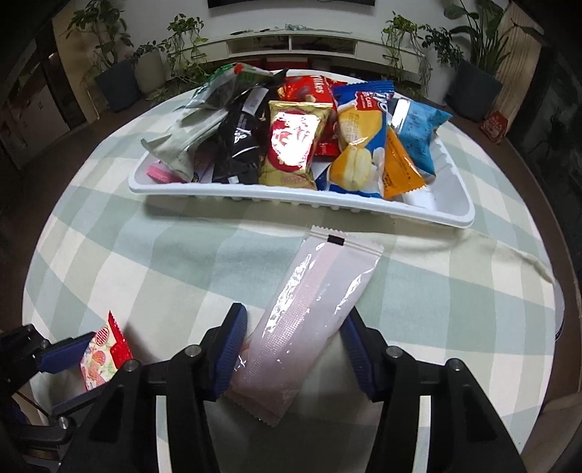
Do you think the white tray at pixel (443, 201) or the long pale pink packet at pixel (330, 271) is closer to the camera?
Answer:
the long pale pink packet
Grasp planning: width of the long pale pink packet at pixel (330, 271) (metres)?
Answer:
about 0.034 m
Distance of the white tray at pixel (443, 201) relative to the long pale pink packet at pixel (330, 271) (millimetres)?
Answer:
about 121 mm
